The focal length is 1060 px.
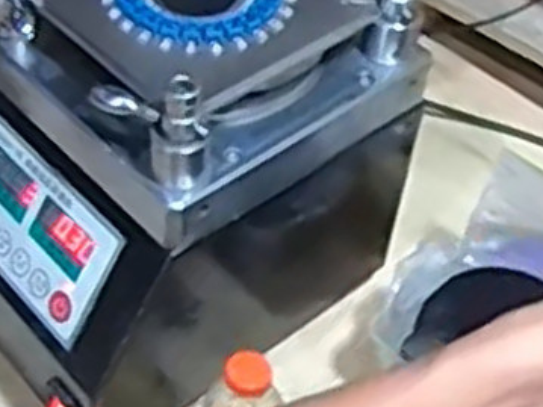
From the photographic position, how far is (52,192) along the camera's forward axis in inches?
26.41

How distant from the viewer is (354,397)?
1.376ft

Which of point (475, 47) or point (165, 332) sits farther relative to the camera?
point (475, 47)

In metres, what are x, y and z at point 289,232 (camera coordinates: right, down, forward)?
(0.012, 0.021, 0.801)

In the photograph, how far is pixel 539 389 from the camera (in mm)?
435

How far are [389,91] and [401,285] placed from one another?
0.509ft

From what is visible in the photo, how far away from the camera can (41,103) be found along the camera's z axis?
2.189 ft

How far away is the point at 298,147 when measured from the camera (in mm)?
659

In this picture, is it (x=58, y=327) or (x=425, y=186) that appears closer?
(x=58, y=327)

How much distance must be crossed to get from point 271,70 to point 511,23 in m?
0.571

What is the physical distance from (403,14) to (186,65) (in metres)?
0.144

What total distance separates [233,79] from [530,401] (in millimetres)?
262

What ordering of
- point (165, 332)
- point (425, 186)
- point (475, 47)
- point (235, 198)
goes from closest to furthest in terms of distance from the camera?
point (235, 198)
point (165, 332)
point (425, 186)
point (475, 47)

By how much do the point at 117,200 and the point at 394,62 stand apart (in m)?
0.197

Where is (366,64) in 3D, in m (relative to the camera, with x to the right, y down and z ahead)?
(0.058, -0.087, 0.677)

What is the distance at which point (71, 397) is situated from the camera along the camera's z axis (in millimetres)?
686

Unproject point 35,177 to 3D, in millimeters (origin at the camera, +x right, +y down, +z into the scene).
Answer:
(-153, -16, 680)

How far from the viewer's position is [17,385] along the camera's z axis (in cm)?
78.0

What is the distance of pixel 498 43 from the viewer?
3.767ft

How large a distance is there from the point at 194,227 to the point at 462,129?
0.442 meters

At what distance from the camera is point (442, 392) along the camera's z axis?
42.3 centimetres

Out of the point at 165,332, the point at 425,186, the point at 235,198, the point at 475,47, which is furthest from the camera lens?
the point at 475,47
